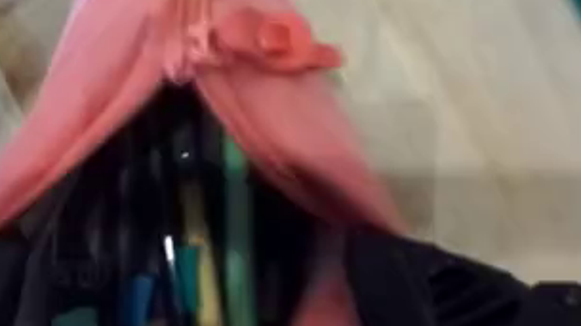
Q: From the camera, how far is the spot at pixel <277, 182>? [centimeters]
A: 21.4 cm
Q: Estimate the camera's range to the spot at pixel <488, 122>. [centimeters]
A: 27.5 cm
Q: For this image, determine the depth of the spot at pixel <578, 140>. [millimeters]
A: 277 mm
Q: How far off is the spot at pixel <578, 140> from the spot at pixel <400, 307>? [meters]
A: 0.157 m
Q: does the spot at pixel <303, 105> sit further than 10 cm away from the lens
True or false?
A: True
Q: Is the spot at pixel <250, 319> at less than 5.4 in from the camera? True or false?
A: False
